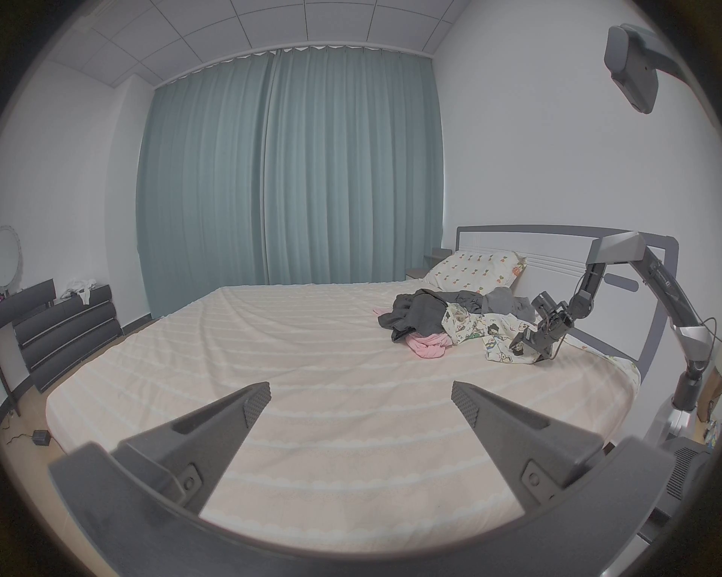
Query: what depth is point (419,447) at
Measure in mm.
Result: 274 millimetres
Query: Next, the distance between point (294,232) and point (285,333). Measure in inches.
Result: 47 inches
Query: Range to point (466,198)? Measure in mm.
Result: 1383 millimetres
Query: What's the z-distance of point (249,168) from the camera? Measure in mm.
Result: 1424 millimetres
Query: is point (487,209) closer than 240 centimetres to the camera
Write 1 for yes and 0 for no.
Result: 1
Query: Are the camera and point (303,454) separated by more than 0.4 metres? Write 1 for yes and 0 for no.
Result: 0
